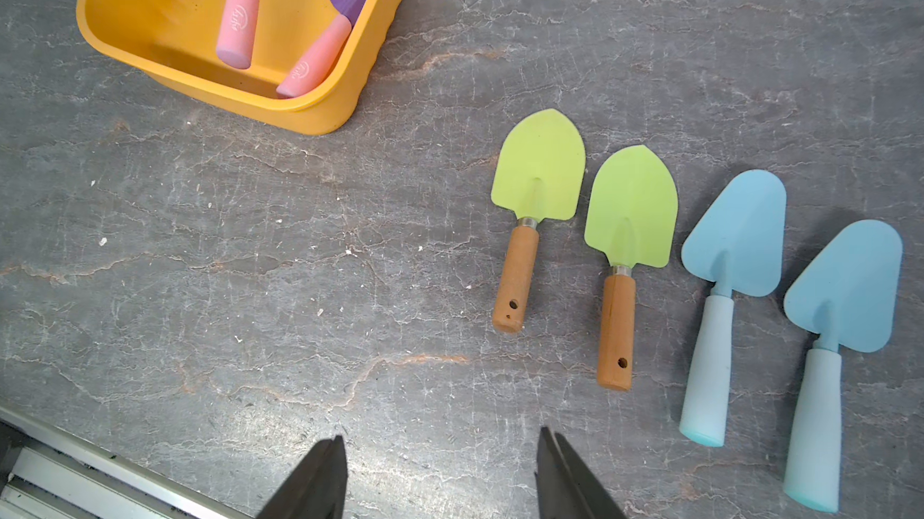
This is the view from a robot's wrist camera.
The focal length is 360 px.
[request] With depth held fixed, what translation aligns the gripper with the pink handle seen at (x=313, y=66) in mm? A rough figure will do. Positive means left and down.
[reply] [111, -94]
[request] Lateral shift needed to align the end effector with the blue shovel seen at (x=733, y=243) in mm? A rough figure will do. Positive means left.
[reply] -237
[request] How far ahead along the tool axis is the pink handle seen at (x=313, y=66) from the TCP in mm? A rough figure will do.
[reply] 292
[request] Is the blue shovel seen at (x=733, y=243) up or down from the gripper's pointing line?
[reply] down
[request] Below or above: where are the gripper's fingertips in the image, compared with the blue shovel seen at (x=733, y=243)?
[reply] below
